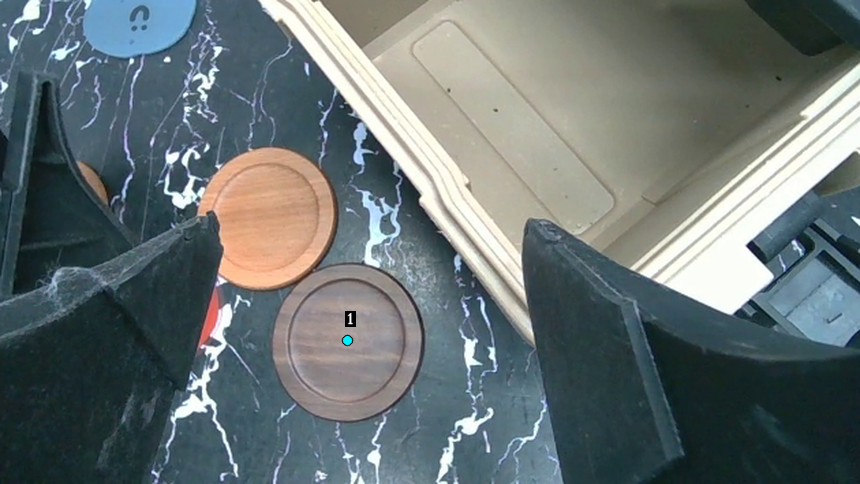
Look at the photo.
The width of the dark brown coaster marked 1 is 89 millimeters.
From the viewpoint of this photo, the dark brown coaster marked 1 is 345 millimeters away.
